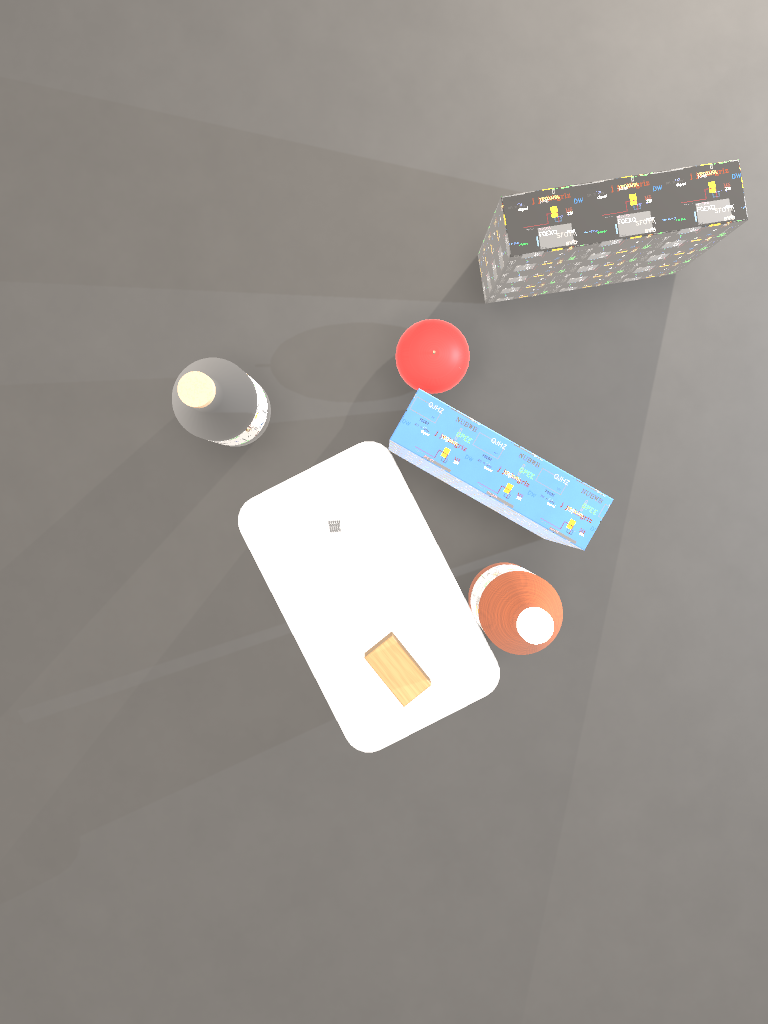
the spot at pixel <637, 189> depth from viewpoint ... 1.1m
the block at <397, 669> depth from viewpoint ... 1.2m
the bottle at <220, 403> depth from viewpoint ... 1.2m
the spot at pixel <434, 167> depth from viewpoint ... 1.4m
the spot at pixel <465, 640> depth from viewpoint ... 1.3m
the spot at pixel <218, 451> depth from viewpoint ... 1.4m
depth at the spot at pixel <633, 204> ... 1.1m
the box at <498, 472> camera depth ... 1.1m
